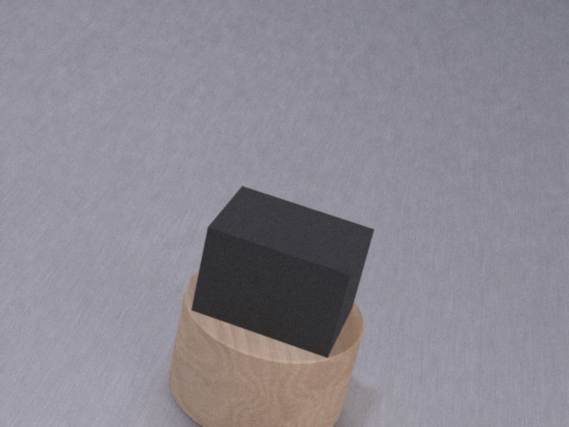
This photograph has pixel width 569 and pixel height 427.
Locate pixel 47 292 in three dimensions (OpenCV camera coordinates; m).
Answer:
(-0.074, 0.025, 0.350)

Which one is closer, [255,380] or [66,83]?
[255,380]

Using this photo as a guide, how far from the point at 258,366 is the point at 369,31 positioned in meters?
0.379

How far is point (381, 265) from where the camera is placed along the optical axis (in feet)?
1.339

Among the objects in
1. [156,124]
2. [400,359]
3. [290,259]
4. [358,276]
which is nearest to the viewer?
[290,259]

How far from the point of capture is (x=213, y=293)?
11.81 inches

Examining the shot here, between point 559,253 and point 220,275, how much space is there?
0.638ft

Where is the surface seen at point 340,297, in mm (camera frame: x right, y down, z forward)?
(14, 22, 289)

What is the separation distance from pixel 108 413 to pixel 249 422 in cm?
3.9

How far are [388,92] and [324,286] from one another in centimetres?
28.8

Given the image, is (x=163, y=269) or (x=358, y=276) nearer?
(x=358, y=276)

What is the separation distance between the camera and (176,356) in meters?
0.315

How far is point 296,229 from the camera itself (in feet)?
0.988

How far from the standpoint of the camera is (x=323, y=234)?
0.302m

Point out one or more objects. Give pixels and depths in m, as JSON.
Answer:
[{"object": "block", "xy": [281, 269], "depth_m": 0.291}]

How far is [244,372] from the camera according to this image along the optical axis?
29.6 cm

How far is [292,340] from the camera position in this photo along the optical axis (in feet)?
0.981

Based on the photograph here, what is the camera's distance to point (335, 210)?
439 millimetres
